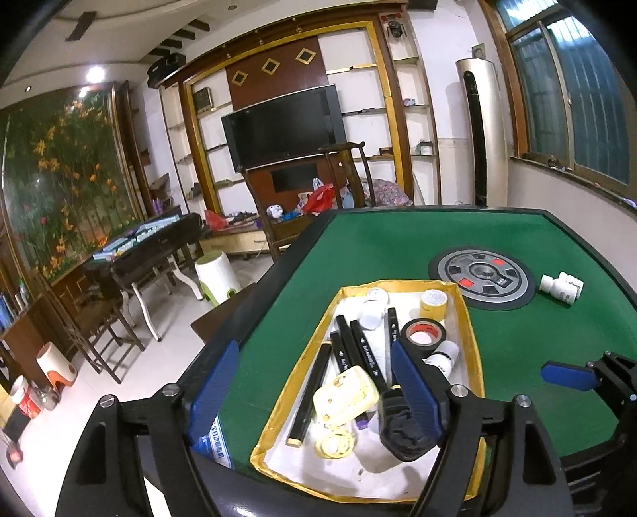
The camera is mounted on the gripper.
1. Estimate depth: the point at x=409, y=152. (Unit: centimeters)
approx. 195.0 cm
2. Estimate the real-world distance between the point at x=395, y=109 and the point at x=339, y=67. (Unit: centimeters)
approx. 70.3 cm
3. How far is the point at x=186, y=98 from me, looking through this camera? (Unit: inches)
approx. 81.3 in
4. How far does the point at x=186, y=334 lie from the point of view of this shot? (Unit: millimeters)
approx. 1612 mm
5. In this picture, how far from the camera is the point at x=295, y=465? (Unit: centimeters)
approx. 17.9 cm
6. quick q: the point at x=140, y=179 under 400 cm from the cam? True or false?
true
